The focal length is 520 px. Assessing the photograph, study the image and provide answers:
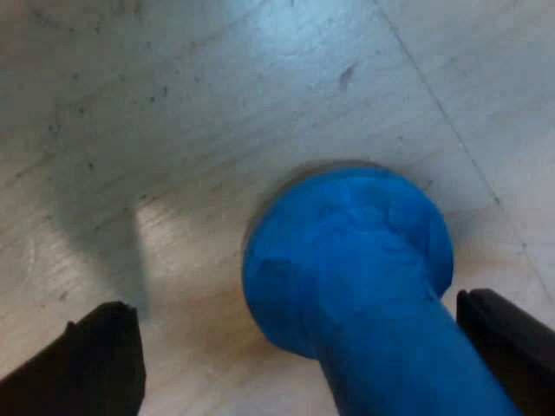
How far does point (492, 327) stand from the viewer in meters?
0.101

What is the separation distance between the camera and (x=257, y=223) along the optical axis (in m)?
0.124

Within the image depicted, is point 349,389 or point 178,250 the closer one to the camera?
point 349,389

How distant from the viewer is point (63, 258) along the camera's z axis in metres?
0.119

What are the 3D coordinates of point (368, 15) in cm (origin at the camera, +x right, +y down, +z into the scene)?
(1.7, -4.2, 10.8)

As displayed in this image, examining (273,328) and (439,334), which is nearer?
(439,334)

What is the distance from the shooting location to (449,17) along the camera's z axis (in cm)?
11.1

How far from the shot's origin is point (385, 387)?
0.271ft

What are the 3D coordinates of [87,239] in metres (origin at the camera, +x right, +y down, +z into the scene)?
(-0.044, 0.004, 0.118)

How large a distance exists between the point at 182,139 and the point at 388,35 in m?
0.048

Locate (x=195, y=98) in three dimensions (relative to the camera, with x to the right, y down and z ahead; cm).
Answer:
(-1.8, -2.5, 10.9)

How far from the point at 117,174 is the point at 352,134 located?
52 mm

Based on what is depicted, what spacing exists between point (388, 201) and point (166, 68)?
5.4 cm

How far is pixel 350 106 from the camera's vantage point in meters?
0.116

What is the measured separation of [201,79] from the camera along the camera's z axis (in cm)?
10.7

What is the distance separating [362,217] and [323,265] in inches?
0.54

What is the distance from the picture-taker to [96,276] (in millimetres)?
123

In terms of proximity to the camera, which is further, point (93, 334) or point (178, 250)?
point (178, 250)

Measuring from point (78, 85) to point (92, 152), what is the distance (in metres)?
0.014

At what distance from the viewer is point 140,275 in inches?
4.92

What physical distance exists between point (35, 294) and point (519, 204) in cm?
12.0
